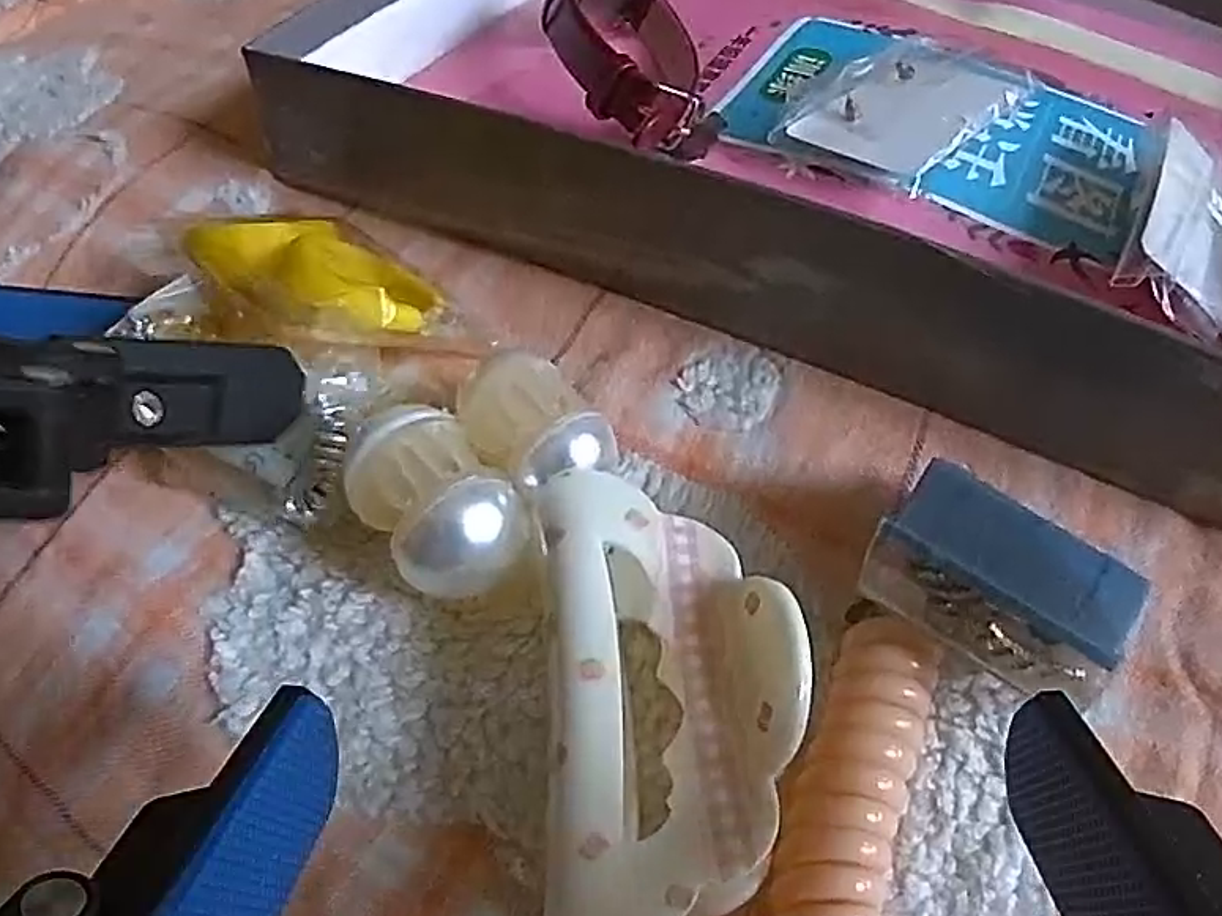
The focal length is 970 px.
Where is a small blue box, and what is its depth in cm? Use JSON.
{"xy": [1011, 588], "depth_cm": 13.9}
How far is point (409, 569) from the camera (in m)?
0.154
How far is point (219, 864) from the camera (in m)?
0.083
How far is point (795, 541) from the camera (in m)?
0.175
